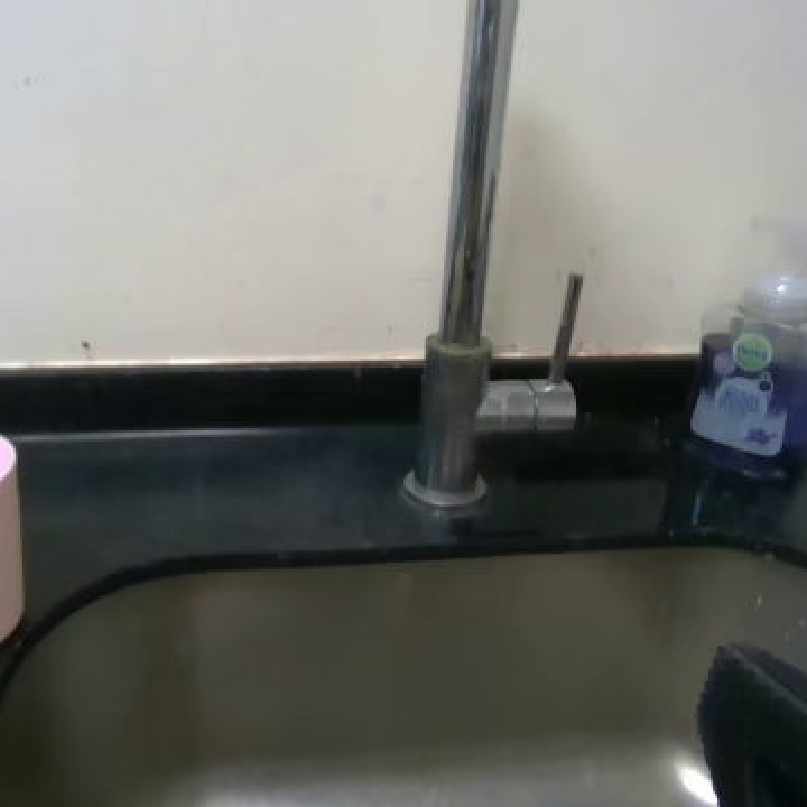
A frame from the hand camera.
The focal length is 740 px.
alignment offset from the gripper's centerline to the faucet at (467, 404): Right 6.1 cm, then down 11.7 cm.
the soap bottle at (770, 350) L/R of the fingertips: Right.
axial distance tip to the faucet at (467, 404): 28.9 cm.
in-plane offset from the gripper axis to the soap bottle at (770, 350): Right 25.4 cm, then down 10.7 cm.
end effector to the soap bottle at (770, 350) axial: 34.6 cm.
